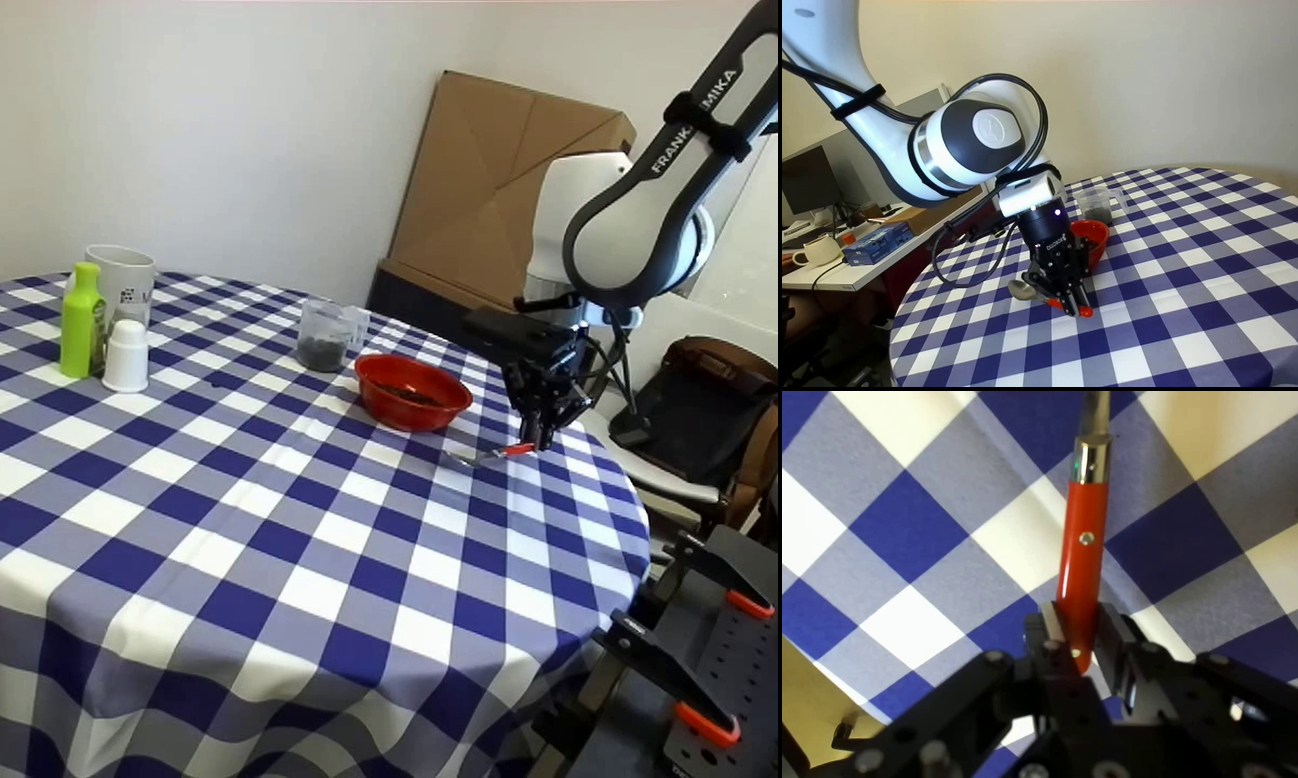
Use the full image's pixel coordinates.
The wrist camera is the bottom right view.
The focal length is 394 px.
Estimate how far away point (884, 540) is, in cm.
19.3
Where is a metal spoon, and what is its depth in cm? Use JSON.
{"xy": [1086, 520], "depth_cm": 14.3}
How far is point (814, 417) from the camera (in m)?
0.165
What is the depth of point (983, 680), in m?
0.108
